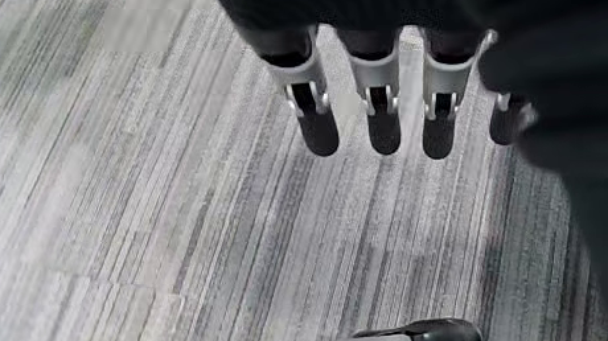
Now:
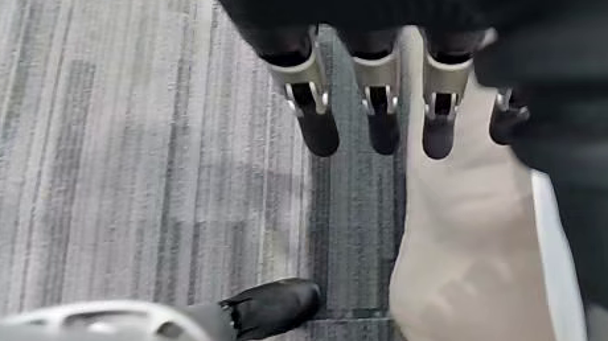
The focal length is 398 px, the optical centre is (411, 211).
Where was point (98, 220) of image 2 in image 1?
[311, 234]
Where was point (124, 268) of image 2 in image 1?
[324, 279]
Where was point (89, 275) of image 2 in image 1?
[297, 279]
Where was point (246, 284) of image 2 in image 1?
[418, 316]
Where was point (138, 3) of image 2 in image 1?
hidden
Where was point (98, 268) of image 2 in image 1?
[305, 275]
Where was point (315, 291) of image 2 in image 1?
[478, 336]
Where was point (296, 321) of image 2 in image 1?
out of view
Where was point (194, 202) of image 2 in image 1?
[388, 232]
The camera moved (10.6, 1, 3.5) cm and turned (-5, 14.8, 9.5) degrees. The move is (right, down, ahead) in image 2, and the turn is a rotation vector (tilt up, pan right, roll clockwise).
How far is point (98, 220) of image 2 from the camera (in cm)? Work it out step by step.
Match in image 1: (311, 234)
Lens distortion: small
Corrected for the turn = (311, 234) rotated by (5, -14.8, -9.5) degrees = (195, 227)
Parallax in x = 195 - 98 = 97 px
Pixels from centre = 195 - 411 = -216 px
Depth = (focal length × move right - pixels from centre × move ahead) / parallax = (398 × 10.6 - (-216) × 3.5) / 97 = (4218.8 - (-756)) / 97 = 4974.8 / 97 = 51.3 cm
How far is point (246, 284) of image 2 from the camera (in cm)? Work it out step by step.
Match in image 1: (418, 316)
Lens distortion: small
Corrected for the turn = (418, 316) rotated by (5, -14.8, -9.5) degrees = (329, 288)
Parallax in x = 329 - 246 = 83 px
Pixels from centre = 329 - 411 = -82 px
Depth = (focal length × move right - pixels from centre × move ahead) / parallax = (398 × 10.6 - (-82) × 3.5) / 83 = (4218.8 - (-287)) / 83 = 4505.8 / 83 = 54.3 cm
